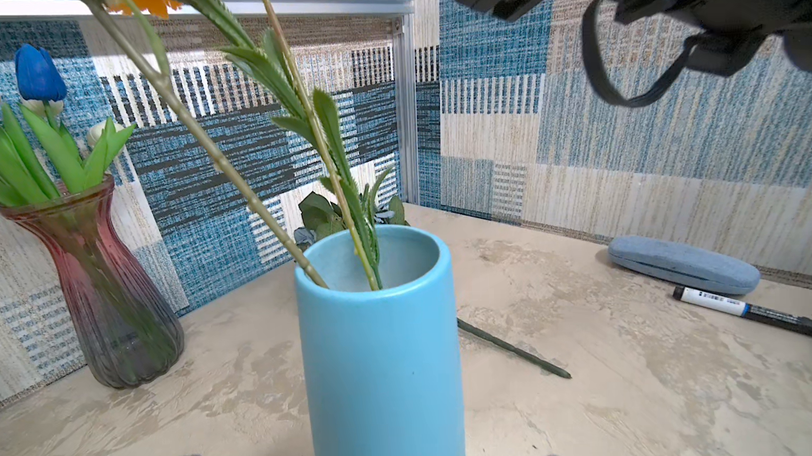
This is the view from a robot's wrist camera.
Which half of the frame is the better place to drop a tool that must not touch the blue case at column 698, row 268, right or left?
A. left
B. right
A.

If this photo were rotated 180 degrees, would the blue case at column 698, row 268 end up left of centre?
A. no
B. yes
B.

